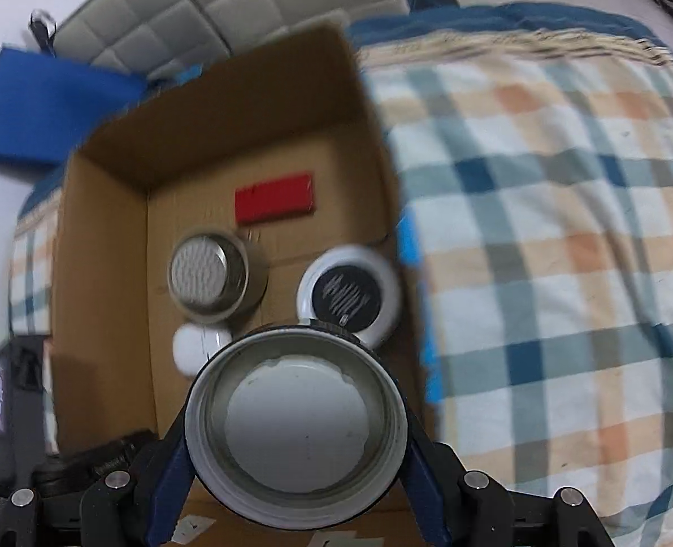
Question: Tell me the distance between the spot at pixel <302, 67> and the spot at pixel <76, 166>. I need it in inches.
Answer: 8.5 in.

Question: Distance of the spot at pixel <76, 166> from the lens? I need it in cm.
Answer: 24.5 cm.

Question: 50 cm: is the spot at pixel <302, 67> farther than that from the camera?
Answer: No.

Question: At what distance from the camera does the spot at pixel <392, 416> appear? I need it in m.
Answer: 0.089 m.

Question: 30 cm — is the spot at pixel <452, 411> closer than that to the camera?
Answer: Yes.

